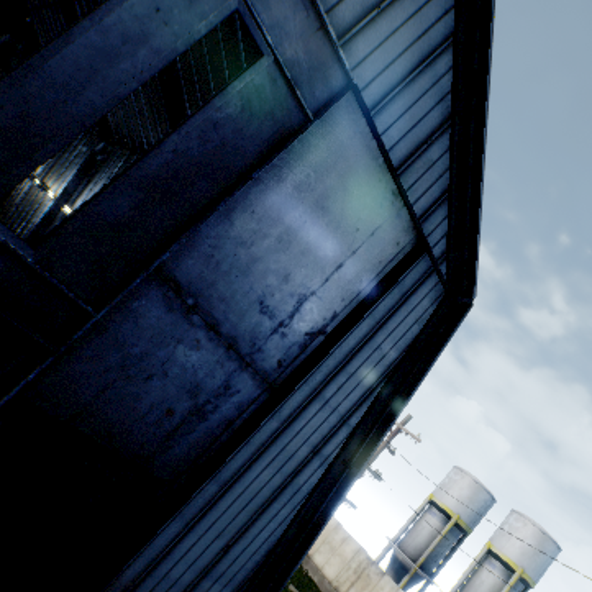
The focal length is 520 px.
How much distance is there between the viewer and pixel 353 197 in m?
9.86

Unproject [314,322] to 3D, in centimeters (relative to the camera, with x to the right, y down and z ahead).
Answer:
(39, 54, 1035)

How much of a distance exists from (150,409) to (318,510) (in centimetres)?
538

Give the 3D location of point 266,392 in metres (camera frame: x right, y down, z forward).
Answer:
(-0.54, 1.92, 10.31)

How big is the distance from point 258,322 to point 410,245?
375 centimetres

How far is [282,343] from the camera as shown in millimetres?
10121

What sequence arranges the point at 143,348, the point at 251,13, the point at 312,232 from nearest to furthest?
the point at 251,13 → the point at 143,348 → the point at 312,232

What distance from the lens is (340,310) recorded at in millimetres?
10617

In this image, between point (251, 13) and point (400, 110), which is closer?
point (251, 13)

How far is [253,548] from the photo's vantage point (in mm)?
11613

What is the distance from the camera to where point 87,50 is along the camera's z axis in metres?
6.92

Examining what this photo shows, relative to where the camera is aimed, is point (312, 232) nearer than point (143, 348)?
No

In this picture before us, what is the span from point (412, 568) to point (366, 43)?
36.1 metres

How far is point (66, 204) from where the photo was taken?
116 feet

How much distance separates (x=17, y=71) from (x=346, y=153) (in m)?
4.91

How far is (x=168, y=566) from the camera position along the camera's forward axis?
34.3 ft

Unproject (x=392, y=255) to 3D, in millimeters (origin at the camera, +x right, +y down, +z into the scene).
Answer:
(2054, -834, 10876)

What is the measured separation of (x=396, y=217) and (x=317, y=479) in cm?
623

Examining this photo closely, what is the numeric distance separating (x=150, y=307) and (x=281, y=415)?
371 centimetres

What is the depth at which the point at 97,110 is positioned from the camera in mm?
7165

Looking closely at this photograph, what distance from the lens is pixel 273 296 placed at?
964 centimetres

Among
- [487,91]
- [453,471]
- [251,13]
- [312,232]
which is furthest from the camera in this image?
[453,471]
